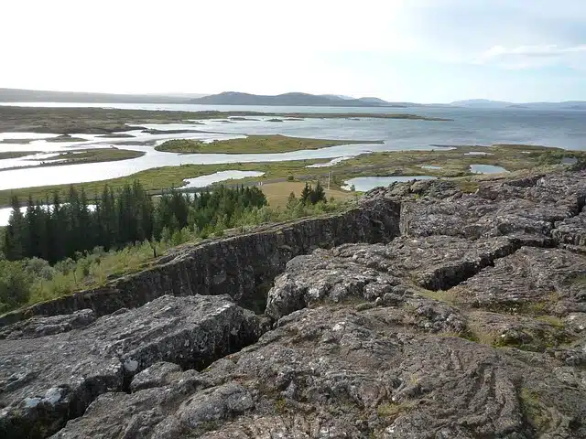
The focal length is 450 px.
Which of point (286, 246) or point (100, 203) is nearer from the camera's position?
point (286, 246)

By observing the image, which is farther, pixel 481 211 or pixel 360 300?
pixel 481 211

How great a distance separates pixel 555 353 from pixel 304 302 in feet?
32.6

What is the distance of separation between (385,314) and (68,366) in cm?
1175

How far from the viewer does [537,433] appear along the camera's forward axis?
12094 mm

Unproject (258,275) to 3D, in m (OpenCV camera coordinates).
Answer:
(-2.63, 4.32, 34.78)

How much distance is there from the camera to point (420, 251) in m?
24.3

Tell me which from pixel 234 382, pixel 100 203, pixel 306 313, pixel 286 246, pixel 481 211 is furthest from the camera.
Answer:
pixel 100 203

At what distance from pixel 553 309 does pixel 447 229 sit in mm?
10706

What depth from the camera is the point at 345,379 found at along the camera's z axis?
550 inches

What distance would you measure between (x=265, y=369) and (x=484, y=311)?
938cm

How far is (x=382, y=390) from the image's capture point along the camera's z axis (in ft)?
44.4

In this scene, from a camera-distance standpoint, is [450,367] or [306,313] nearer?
[450,367]

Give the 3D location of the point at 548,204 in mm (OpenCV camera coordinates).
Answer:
(17020, -1005, 30188)

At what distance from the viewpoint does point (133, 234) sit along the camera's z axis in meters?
63.8

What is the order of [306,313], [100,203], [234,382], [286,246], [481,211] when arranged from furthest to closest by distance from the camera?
[100,203]
[286,246]
[481,211]
[306,313]
[234,382]

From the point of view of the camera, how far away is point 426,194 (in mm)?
46312

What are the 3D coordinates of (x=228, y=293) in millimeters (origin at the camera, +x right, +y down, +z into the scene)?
(-4738, 5410, 33312)

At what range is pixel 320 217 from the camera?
132 feet

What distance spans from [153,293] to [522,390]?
2146 cm

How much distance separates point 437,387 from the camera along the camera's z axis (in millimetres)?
13477

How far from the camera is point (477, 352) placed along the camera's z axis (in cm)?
1509

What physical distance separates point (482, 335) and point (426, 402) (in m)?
4.97
